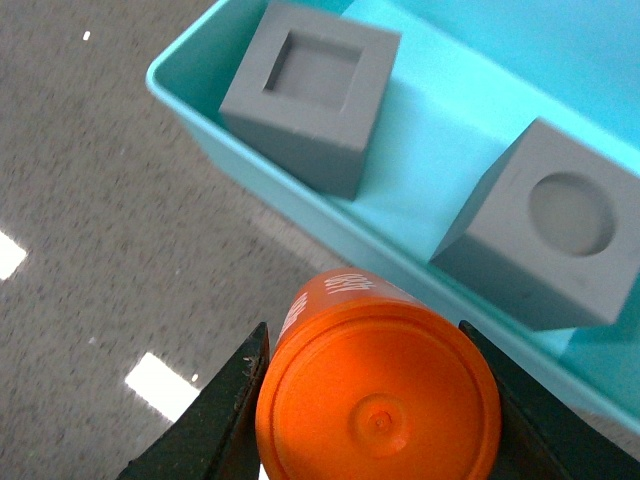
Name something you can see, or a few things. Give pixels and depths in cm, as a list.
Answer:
- cylinder (381, 390): 7.1 cm

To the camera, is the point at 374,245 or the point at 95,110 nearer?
the point at 374,245

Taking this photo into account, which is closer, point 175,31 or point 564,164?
point 564,164

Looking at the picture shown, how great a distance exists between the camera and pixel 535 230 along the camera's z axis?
214mm

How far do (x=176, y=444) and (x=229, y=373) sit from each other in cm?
1.8

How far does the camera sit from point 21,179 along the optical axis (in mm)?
303

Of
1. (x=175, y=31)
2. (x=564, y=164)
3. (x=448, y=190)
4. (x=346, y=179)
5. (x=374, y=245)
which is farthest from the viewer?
(x=175, y=31)

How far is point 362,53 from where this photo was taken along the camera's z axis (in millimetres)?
239

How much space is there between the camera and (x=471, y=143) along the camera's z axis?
31.2 centimetres

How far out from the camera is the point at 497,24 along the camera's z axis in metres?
0.308

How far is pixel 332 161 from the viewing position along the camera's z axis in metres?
0.243

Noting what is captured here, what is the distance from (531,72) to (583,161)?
0.136m

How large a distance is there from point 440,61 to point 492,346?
306 mm

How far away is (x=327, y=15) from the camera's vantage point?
0.246m

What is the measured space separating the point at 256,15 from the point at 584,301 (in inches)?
9.96

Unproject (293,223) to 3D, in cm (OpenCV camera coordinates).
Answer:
(-2.0, -1.6, 29.4)

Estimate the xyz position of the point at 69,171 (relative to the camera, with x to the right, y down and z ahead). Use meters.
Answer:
(-0.194, -0.057, 0.304)

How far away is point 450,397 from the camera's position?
0.234 ft
